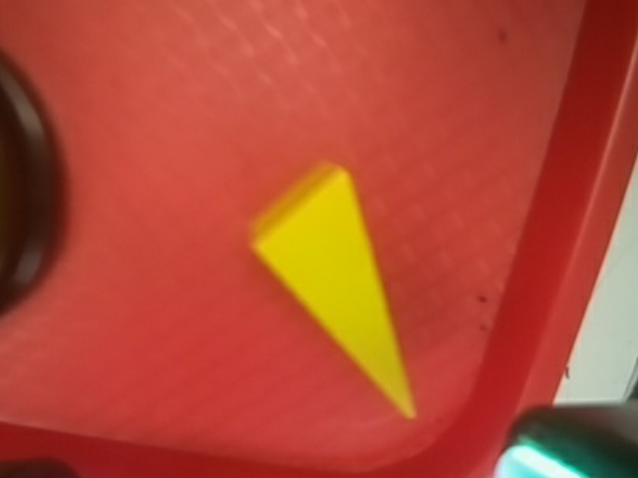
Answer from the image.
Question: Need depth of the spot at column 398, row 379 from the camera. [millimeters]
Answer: That's 125 mm.

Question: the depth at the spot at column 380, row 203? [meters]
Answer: The camera is 0.149 m from the spot at column 380, row 203.

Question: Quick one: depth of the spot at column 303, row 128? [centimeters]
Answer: Close to 14.4 cm.

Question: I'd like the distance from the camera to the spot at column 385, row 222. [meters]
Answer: The camera is 0.150 m from the spot at column 385, row 222.

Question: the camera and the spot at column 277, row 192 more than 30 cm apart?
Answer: no

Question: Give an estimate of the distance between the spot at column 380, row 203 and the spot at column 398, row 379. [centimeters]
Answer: About 5.0 cm, straight-line.

